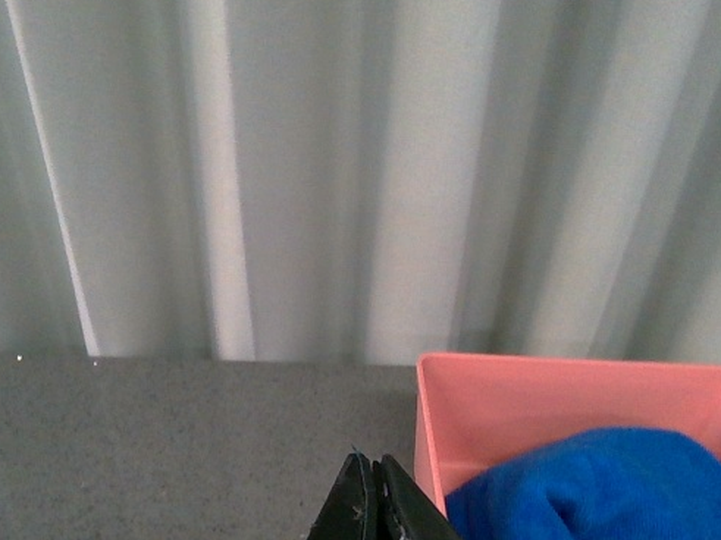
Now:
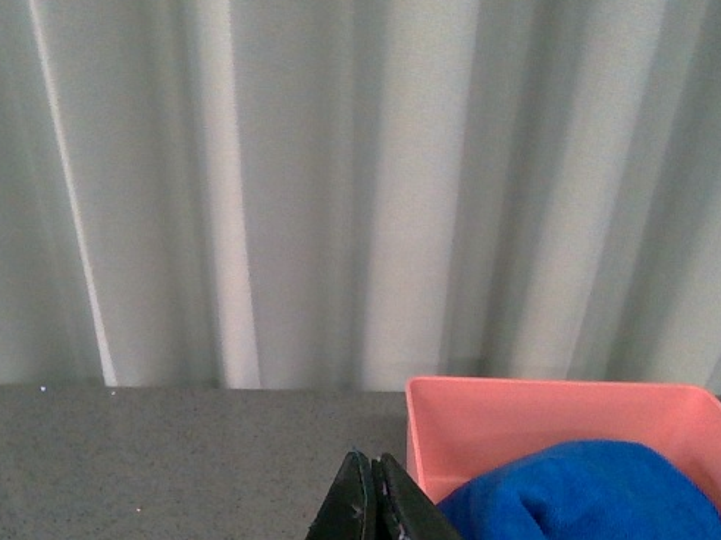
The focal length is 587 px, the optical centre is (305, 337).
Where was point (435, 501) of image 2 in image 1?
[444, 494]
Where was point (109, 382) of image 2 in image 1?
[91, 351]
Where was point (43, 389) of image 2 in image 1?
[19, 358]
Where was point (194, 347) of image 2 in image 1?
[183, 314]
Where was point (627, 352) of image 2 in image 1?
[654, 328]
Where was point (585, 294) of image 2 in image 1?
[614, 262]
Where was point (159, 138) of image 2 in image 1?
[142, 79]
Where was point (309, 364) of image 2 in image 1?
[307, 335]
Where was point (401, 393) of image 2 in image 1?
[409, 368]
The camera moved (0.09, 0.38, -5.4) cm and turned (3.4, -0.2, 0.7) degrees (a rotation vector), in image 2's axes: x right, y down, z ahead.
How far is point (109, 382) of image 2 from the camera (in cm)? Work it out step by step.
In image 1: (91, 351)
Lens distortion: small
Corrected for the turn = (91, 351) rotated by (-3.4, 0.2, -0.7) degrees = (93, 389)
Parallax in x = 93 − 109 = -16 px
Pixels from centre = 93 − 305 = -212 px
Depth = (focal length × move right − pixels from centre × move ahead) / parallax = (587 × 0.09 − (-212) × (-5.4)) / (-16) = (52.83 − 1144.8) / (-16) = -1091.97 / (-16) = 68.2 cm
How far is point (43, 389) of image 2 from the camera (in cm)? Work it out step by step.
In image 1: (19, 358)
Lens distortion: small
Corrected for the turn = (19, 358) rotated by (-3.4, 0.2, -0.7) degrees = (21, 396)
Parallax in x = 21 − 43 = -22 px
Pixels from centre = 21 − 305 = -284 px
Depth = (focal length × move right − pixels from centre × move ahead) / parallax = (587 × 0.09 − (-284) × (-5.4)) / (-22) = (52.83 − 1533.6) / (-22) = -1480.77 / (-22) = 67.3 cm
